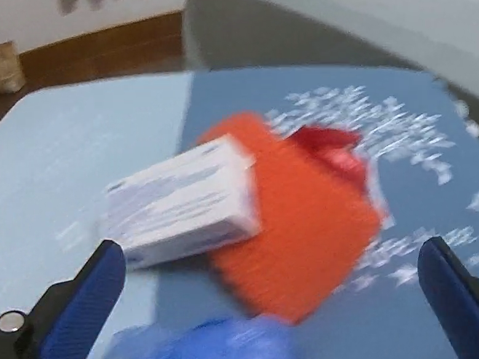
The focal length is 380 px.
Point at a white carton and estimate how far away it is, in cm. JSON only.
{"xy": [179, 208], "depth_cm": 20.7}
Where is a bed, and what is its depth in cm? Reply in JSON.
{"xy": [456, 24], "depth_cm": 85.3}
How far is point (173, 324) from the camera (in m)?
0.203
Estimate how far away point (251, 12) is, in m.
1.215
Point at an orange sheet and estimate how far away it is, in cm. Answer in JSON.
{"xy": [302, 227], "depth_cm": 21.3}
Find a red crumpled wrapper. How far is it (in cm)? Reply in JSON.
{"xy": [333, 150], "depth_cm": 25.8}
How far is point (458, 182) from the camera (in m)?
0.305
